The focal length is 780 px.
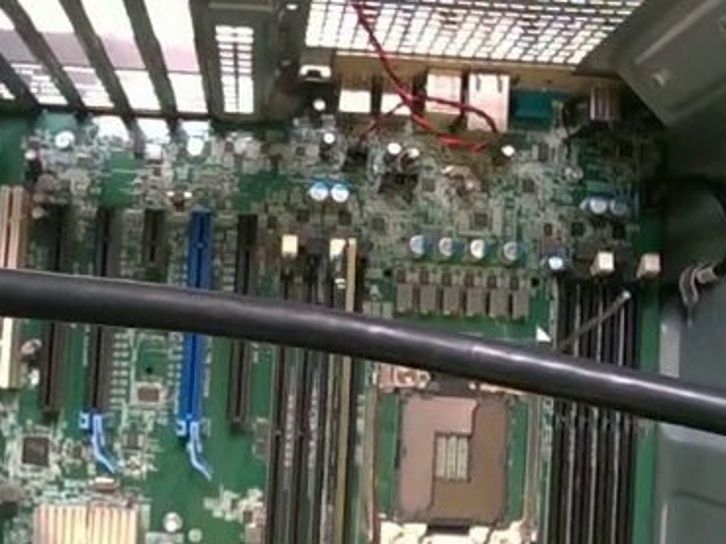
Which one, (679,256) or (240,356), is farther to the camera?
(679,256)

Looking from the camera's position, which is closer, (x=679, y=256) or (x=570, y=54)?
(x=570, y=54)

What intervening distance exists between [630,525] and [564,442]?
0.047m

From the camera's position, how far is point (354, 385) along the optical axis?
1.117 feet

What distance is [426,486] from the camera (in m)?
0.339

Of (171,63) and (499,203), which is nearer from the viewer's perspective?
(171,63)

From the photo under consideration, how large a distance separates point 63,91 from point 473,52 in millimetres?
169

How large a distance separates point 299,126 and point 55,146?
0.109 meters

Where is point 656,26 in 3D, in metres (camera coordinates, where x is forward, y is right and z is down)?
(0.286, 0.100, -0.084)

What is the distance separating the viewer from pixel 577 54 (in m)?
0.323

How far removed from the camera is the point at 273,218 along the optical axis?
0.347 meters

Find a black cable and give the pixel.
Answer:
(234,313)

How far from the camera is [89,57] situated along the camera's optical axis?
0.283m

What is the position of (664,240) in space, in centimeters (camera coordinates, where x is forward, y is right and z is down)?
(37.0, 13.5, -1.3)

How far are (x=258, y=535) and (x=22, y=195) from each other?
0.178m

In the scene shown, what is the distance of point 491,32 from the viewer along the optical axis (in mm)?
305

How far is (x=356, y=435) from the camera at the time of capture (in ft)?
1.109

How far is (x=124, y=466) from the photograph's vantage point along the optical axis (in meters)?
0.323
